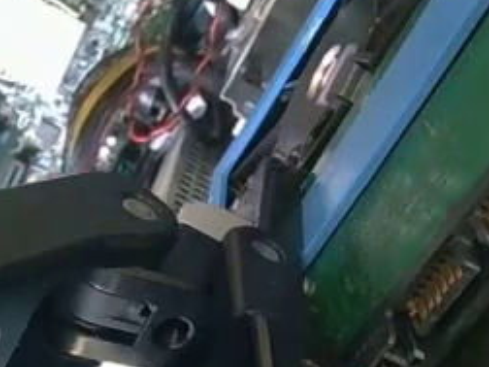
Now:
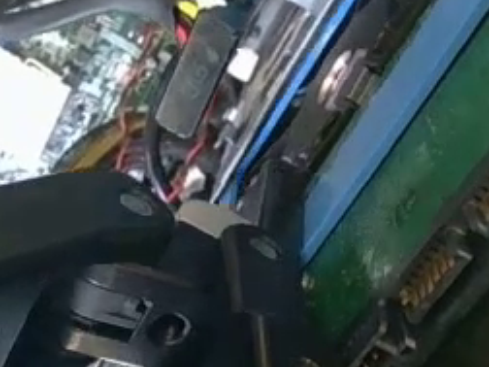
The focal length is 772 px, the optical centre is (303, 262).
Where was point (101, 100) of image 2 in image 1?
[113, 35]
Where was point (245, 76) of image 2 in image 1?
[243, 5]
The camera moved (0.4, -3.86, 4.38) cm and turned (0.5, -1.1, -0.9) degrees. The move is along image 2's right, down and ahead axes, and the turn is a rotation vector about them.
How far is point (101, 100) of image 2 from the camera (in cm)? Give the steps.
Same point in image 1: (113, 35)
Lens distortion: small
With the camera's turn undone = (113, 35) rotated by (-0.5, 1.1, 0.9) degrees = (133, 40)
Disparity in y = 40 − 100 = -60 px
Pixels from centre = 40 − 262 = -222 px
Depth = (focal length × move down − pixels from centre × move ahead) / disparity = (772 × (-3.86) − (-222) × 4.38) / (-60) = (-2979.92 − (-972.36)) / (-60) = -2007.56 / (-60) = 33.5 cm
